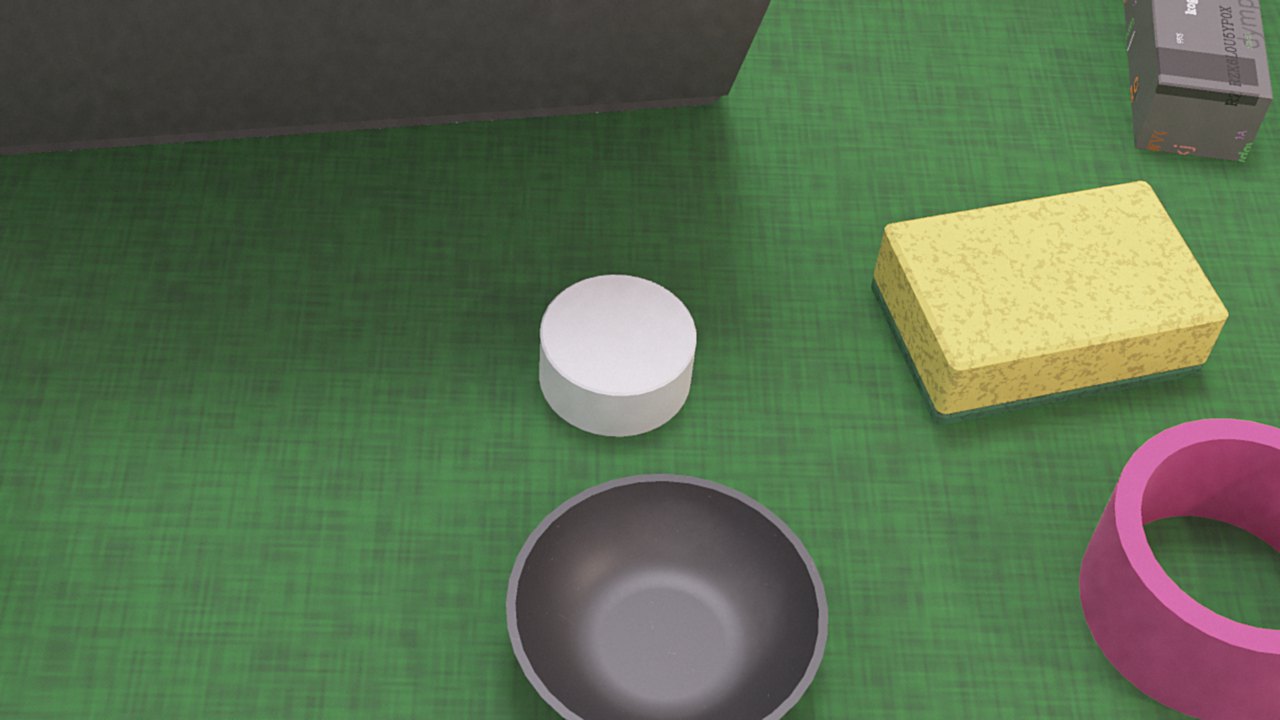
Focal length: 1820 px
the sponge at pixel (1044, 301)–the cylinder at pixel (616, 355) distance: 162 millimetres
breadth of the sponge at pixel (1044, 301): 80 millimetres
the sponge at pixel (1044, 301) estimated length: 120 millimetres
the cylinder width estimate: 56 millimetres
